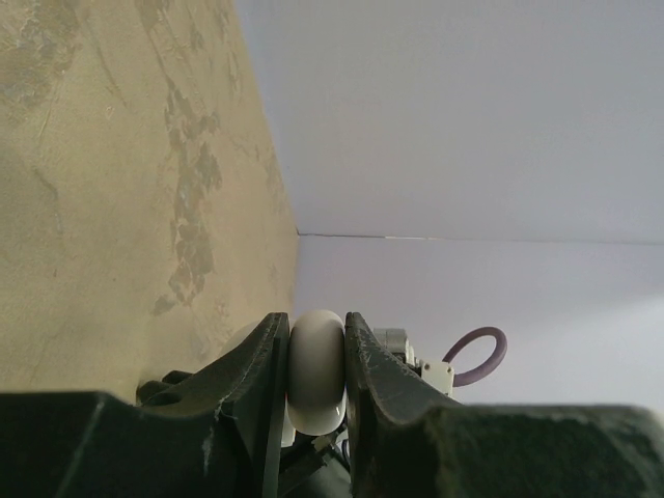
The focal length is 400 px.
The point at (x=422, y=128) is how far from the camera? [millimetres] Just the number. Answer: 631
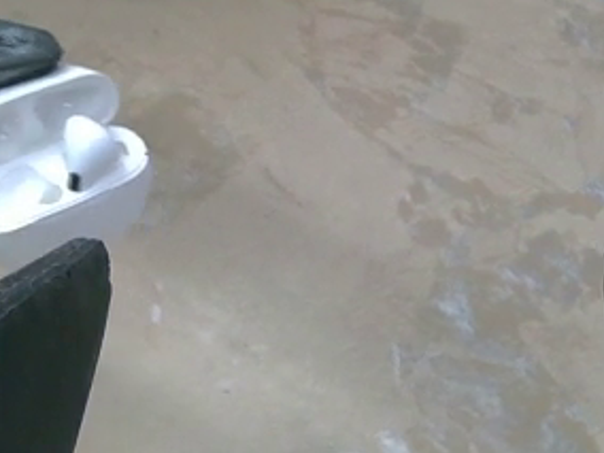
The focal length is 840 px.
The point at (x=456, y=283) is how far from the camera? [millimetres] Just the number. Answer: 394
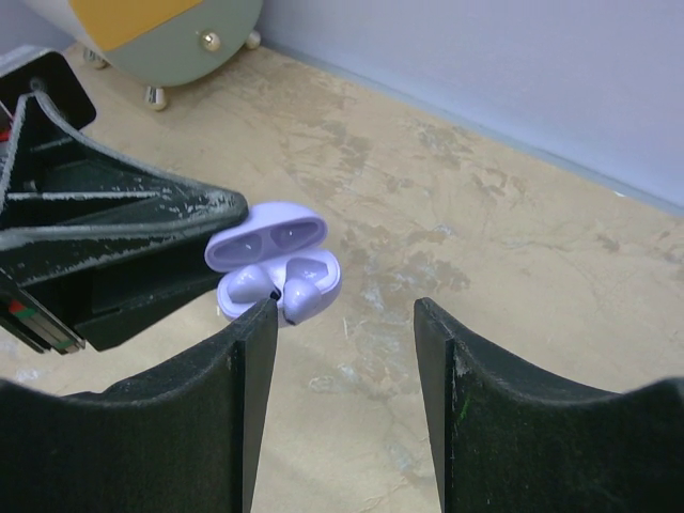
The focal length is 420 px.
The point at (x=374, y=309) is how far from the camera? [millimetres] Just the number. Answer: 373
